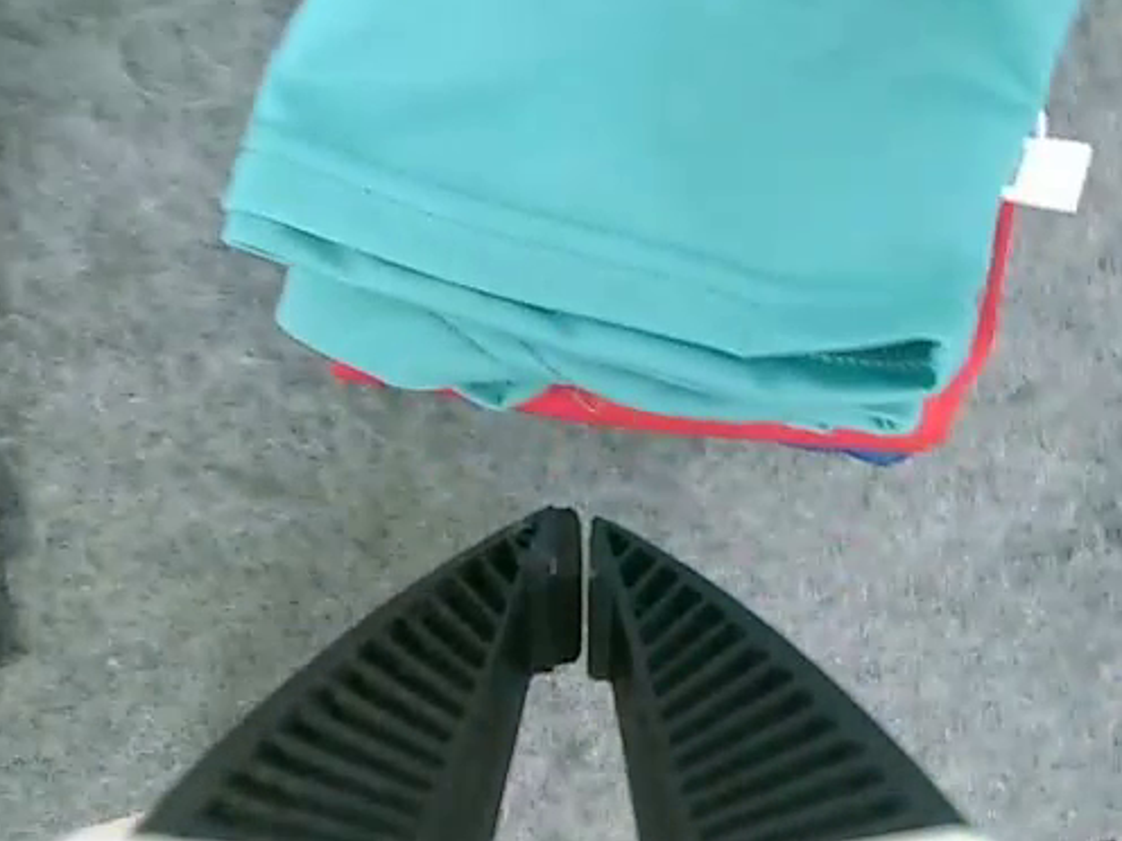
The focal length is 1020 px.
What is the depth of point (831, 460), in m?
0.29
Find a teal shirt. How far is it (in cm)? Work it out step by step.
Pixel: (679, 105)
Edge pixels: (279, 47), (1088, 158)
Span in pixels = sqrt((1088 - 279)^2 + (158 - 47)^2) = 817 px
Physical span: about 15.5 cm
Depth = focal length * physical span / span in pixels = 1020 * 15.5 / 817 = 19.4 cm
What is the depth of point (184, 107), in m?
0.24
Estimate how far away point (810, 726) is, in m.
0.10
